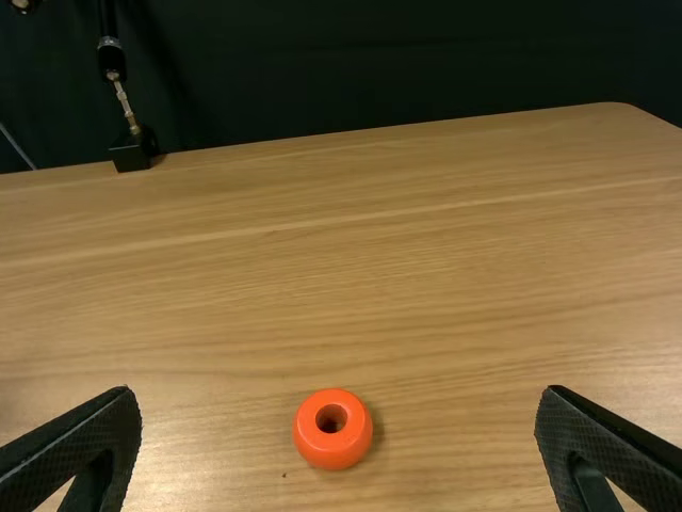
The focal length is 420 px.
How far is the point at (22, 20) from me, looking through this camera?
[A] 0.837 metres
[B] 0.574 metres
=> [B] 0.574 metres
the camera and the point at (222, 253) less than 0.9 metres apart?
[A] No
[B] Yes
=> [B] Yes
